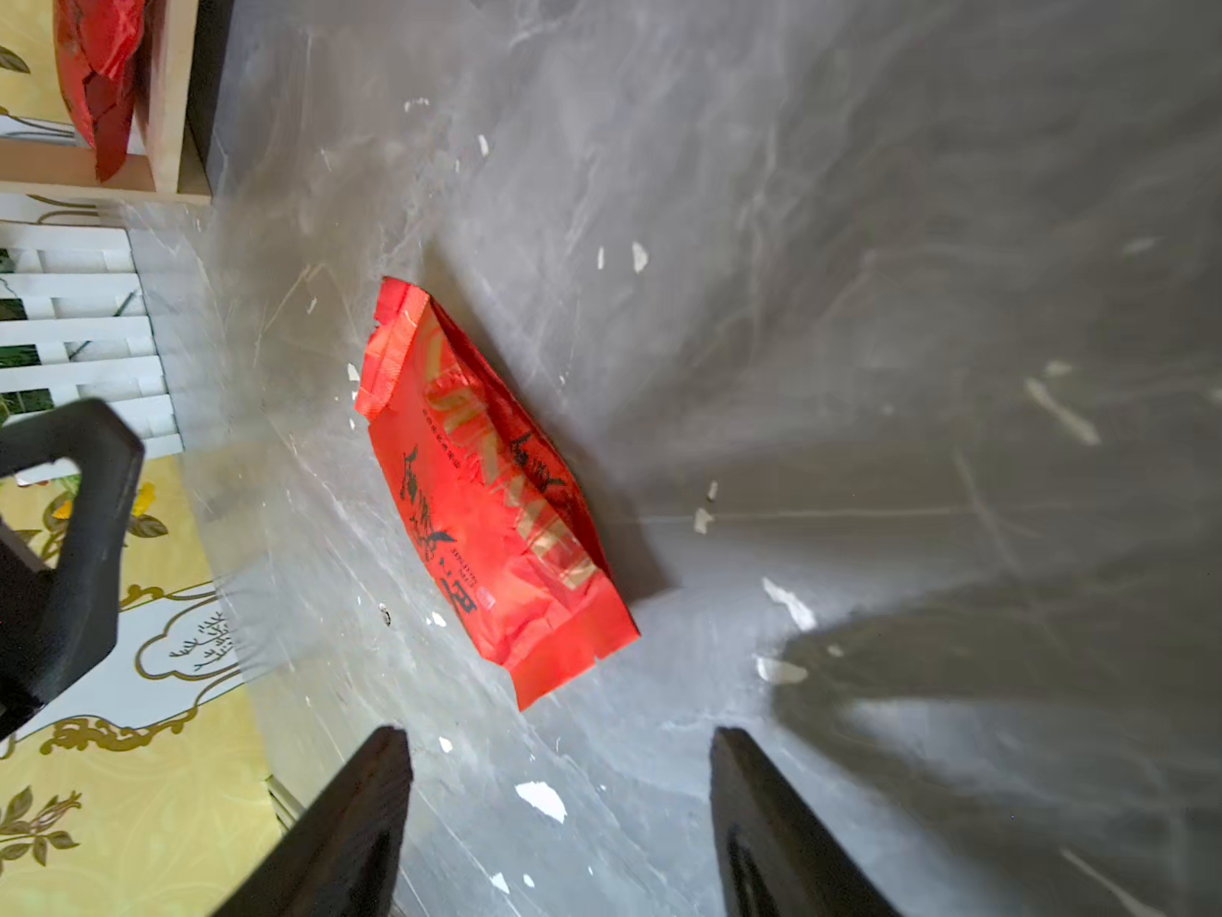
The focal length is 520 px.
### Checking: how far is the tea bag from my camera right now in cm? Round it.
~13 centimeters

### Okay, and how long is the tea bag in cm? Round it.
~10 centimeters

